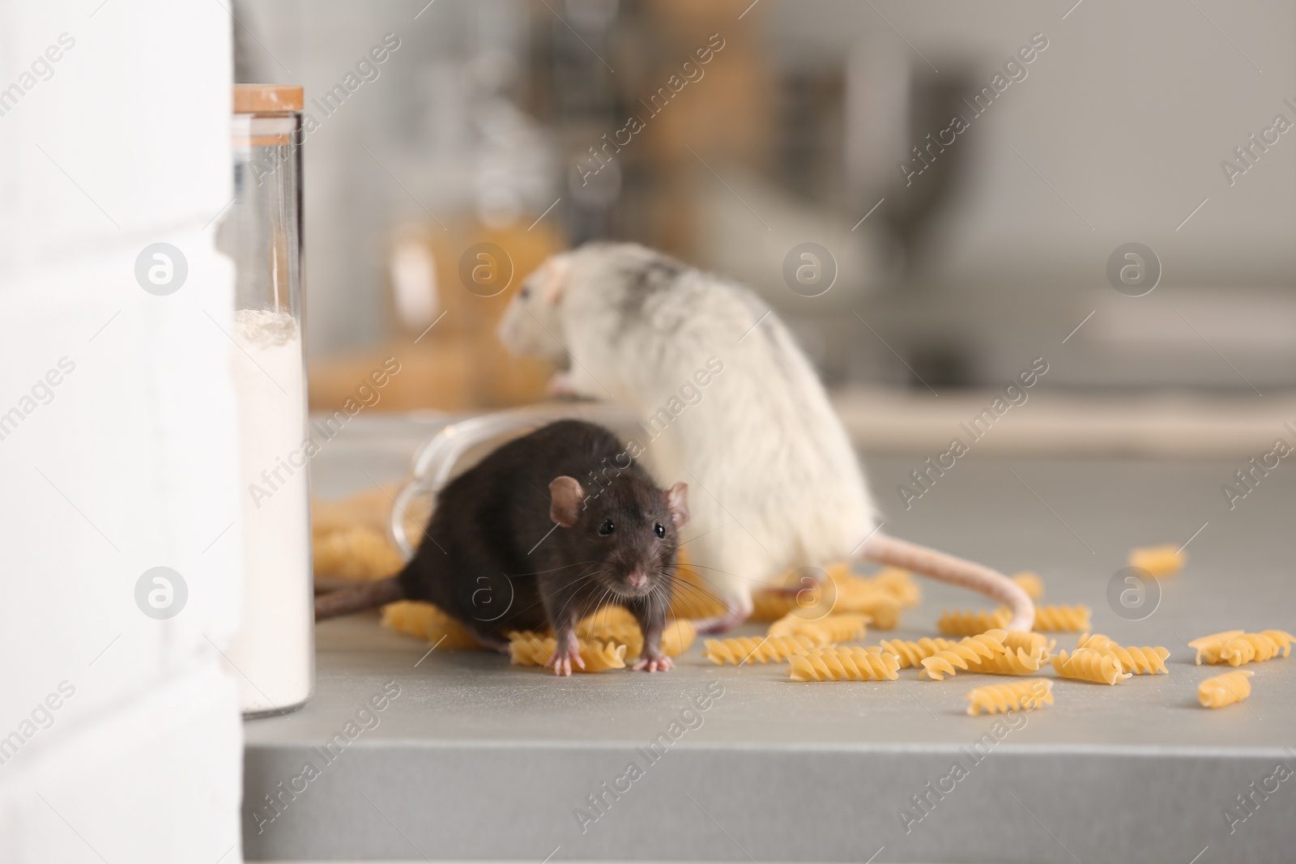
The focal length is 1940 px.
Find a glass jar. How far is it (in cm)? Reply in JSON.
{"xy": [269, 401], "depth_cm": 70.7}
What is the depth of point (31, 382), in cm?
57.6
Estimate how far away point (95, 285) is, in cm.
59.7
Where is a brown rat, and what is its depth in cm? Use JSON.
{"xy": [543, 544], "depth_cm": 77.5}
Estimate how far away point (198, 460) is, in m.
0.648
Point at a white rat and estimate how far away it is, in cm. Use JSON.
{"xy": [721, 419], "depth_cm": 83.9}
